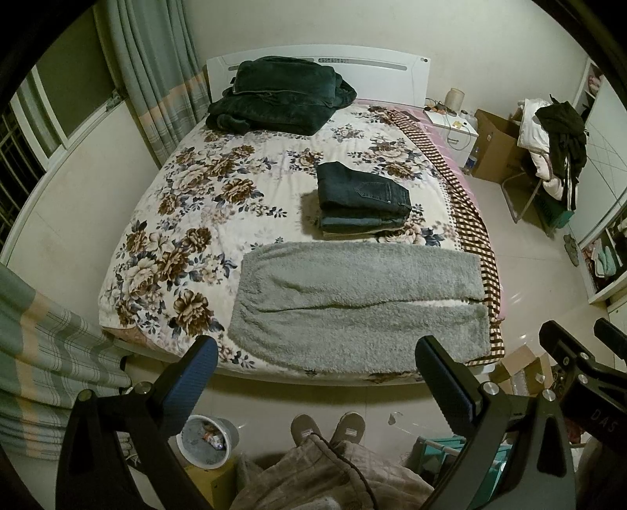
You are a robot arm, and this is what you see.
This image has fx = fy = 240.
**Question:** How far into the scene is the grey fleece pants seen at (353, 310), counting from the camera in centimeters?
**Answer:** roughly 75.4 cm

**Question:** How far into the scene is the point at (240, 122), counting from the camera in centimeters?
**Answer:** roughly 117.9 cm

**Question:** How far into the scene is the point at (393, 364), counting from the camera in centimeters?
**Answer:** roughly 69.8 cm

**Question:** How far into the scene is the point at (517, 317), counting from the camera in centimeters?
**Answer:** roughly 121.5 cm

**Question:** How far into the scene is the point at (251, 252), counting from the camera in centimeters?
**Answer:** roughly 82.7 cm

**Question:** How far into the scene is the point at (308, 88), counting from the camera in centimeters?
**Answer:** roughly 128.9 cm

